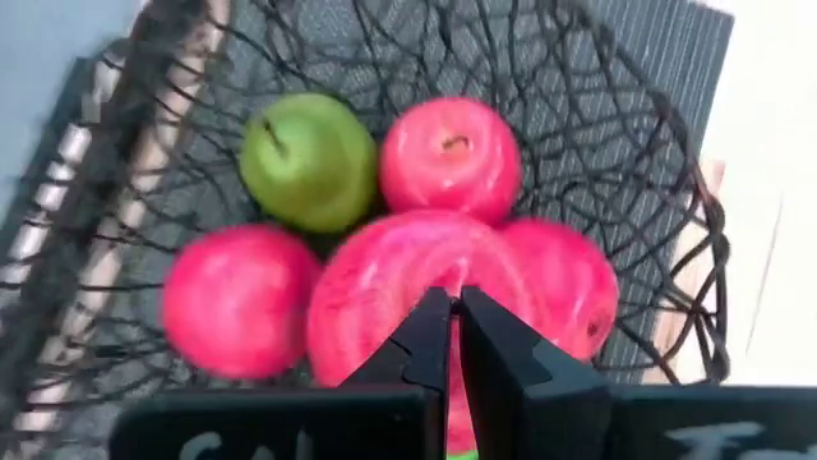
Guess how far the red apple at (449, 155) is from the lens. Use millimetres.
about 210 mm
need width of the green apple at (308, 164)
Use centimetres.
about 7.1 cm
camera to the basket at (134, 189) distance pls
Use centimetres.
about 26.8 cm
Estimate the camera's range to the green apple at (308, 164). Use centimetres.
about 19.6 cm
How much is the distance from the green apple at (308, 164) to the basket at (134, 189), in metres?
about 0.151 m
